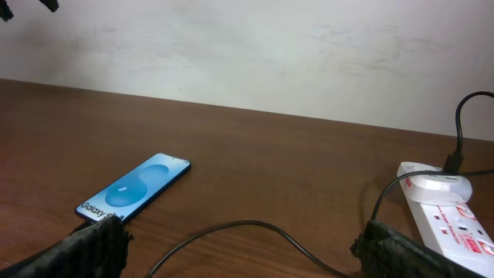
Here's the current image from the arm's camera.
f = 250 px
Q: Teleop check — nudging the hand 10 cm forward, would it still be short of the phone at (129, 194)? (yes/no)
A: yes
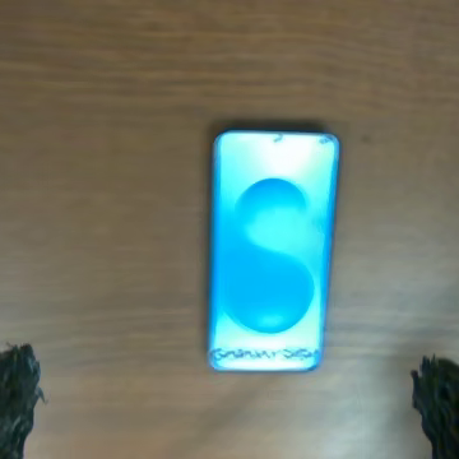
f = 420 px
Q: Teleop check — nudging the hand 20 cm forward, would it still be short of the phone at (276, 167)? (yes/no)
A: no
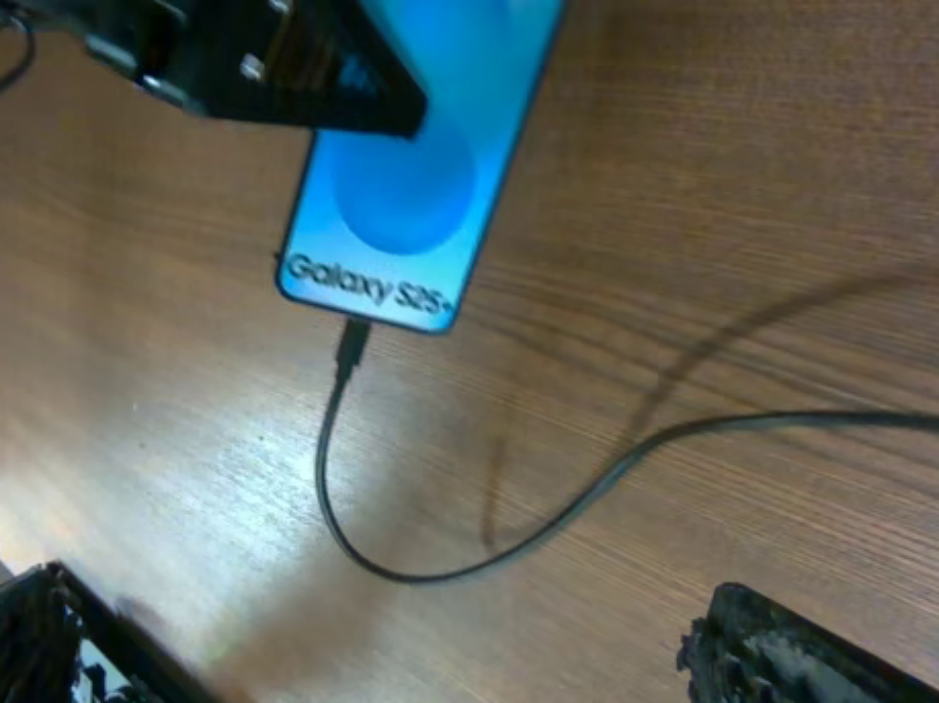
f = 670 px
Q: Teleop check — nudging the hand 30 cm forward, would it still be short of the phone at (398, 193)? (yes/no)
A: no
